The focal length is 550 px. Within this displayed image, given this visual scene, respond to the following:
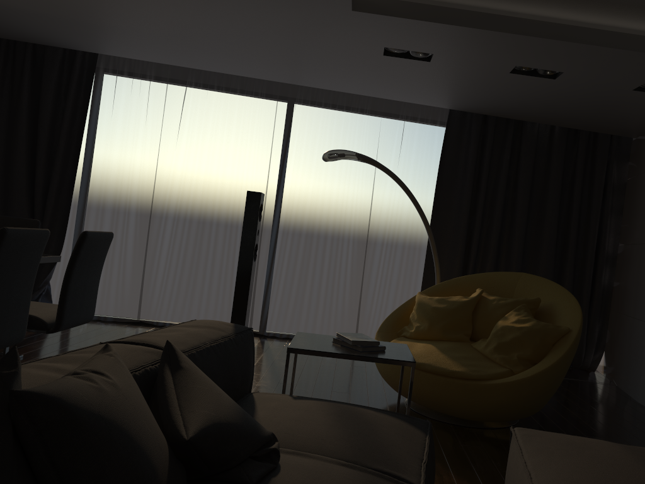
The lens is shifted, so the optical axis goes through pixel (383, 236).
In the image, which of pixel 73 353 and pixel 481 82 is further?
pixel 481 82

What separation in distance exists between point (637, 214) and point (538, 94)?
1.71 m

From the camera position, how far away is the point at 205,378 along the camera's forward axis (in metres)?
1.58

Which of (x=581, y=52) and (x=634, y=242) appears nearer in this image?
(x=581, y=52)

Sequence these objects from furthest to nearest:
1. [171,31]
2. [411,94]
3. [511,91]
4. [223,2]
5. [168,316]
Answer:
[168,316]
[411,94]
[511,91]
[171,31]
[223,2]

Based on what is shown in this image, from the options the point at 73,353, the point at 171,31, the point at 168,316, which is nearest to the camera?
the point at 73,353

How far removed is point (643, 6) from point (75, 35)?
4.32m

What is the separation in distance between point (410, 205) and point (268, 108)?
179 cm

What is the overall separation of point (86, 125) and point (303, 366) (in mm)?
3200

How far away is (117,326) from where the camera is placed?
5.32 meters

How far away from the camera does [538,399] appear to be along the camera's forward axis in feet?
10.8

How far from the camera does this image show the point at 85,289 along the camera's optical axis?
125 inches

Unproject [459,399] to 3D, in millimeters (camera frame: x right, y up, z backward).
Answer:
(459, -989, -3354)

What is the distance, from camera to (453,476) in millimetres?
2715

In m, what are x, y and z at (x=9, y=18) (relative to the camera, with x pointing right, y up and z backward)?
(-2.95, 1.72, -4.37)

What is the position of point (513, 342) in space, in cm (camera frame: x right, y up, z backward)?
(83, -68, -356)

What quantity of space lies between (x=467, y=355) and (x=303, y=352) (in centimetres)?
144

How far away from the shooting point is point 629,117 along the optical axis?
5.00 meters

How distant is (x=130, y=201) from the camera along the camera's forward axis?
546 cm

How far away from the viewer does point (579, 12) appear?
3488 mm

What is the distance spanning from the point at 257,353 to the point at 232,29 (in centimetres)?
269

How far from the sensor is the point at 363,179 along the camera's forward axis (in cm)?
583

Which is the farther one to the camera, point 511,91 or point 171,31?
point 511,91
